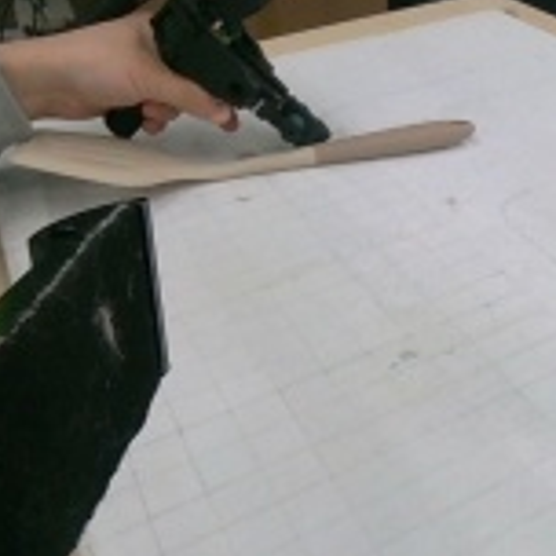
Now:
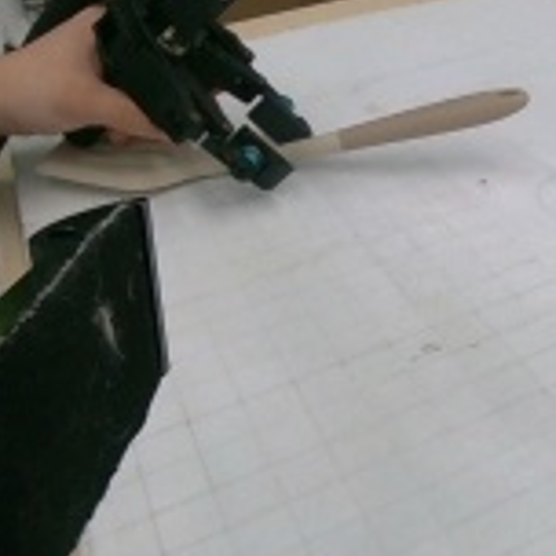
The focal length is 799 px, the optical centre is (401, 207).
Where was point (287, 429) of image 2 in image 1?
[275, 434]
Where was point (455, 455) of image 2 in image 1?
[436, 452]
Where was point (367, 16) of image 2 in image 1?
[333, 46]
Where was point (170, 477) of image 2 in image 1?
[165, 482]
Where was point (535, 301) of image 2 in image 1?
[505, 309]
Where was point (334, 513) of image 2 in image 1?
[325, 509]
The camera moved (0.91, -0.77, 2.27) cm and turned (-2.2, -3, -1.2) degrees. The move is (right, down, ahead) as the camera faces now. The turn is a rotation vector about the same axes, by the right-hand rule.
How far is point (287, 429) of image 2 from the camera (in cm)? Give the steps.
Same point in image 1: (275, 434)
Lens distortion: small
With the camera's turn undone = (275, 434) rotated by (2.2, 3, 1.2) degrees = (314, 398)
Disparity in y = 398 - 429 = -31 px
Pixels from centre = 398 - 207 = 191 px
Depth = (focal length * move down - pixels from centre * move ahead) / disparity = (799 * (-0.77) - 191 * 2.27) / (-31) = (-615.23 - 433.57) / (-31) = -1048.8 / (-31) = 33.8 cm
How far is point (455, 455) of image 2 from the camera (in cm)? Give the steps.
Same point in image 1: (436, 452)
Lens distortion: small
With the camera's turn undone = (436, 452) rotated by (2.2, 3, 1.2) degrees = (473, 421)
Disparity in y = 421 - 455 = -34 px
Pixels from centre = 421 - 207 = 214 px
Depth = (focal length * move down - pixels from centre * move ahead) / disparity = (799 * (-0.77) - 214 * 2.27) / (-34) = (-615.23 - 485.78) / (-34) = -1101.01 / (-34) = 32.4 cm
